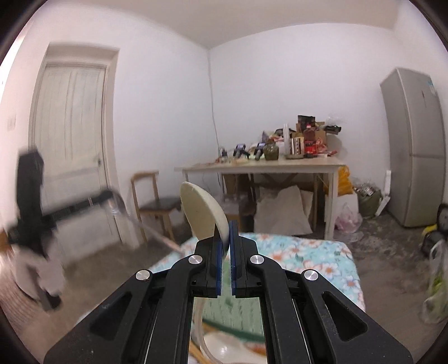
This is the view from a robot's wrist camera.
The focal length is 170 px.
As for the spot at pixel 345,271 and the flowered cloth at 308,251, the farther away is the flowered cloth at 308,251.
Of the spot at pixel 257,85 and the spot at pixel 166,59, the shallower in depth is the spot at pixel 166,59.
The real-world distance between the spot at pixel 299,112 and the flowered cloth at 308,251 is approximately 1.95 metres.
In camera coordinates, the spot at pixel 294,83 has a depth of 1.83 metres.
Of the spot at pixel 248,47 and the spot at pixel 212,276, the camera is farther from the spot at pixel 248,47.
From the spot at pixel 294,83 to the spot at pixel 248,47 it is 0.97 metres.
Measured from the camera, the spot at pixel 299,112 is 1.88 metres away.
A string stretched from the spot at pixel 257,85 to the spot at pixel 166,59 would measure 1.27 metres.
